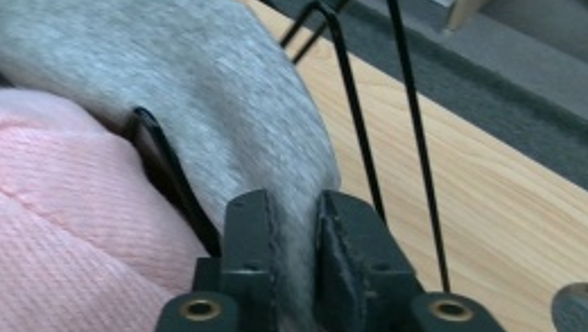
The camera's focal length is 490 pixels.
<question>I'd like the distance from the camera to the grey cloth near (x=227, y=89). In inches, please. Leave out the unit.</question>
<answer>4.2</answer>
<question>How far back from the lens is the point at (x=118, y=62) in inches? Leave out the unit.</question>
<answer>4.9</answer>
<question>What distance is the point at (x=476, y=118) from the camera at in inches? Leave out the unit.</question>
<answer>47.9</answer>
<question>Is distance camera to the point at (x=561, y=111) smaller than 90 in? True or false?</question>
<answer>True</answer>
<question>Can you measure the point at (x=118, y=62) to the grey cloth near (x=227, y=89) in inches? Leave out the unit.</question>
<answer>1.5</answer>
